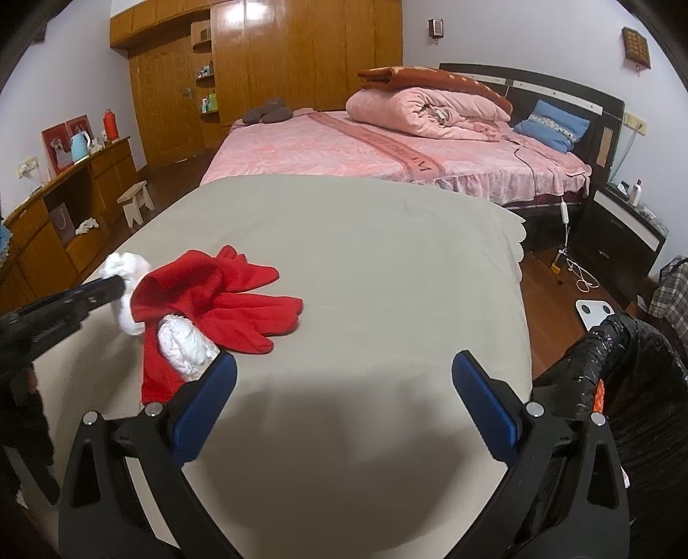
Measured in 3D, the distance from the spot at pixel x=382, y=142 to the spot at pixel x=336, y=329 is 86 centimeters.
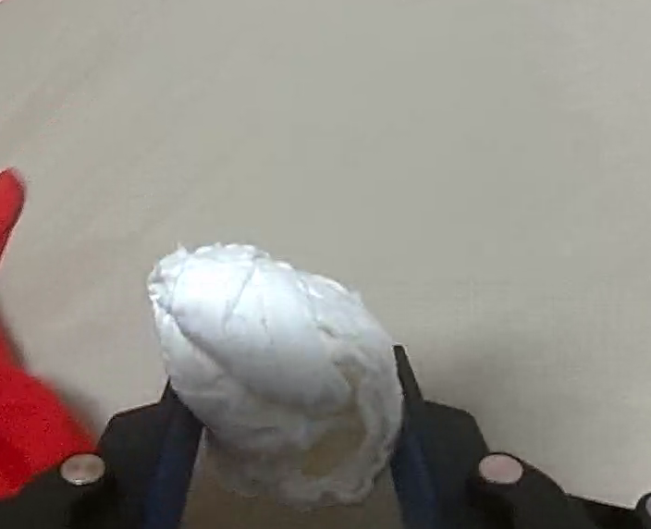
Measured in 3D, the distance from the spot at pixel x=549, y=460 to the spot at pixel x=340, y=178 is 12 centimeters.
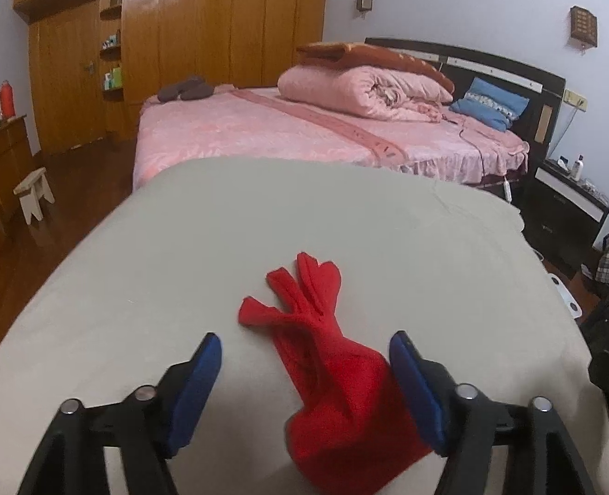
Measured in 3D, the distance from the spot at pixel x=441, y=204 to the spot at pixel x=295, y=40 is 332 centimeters.
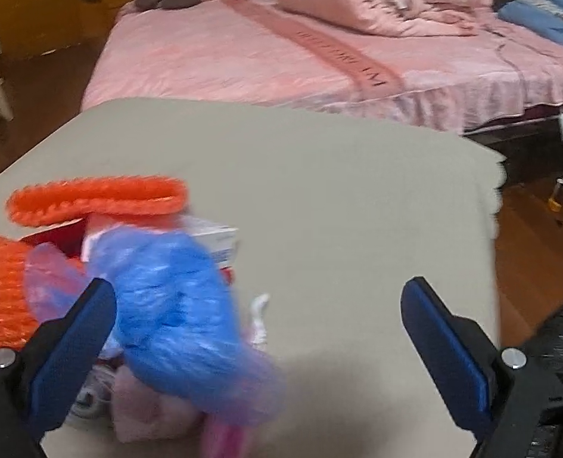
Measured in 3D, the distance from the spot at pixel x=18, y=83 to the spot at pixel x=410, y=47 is 288 centimeters.
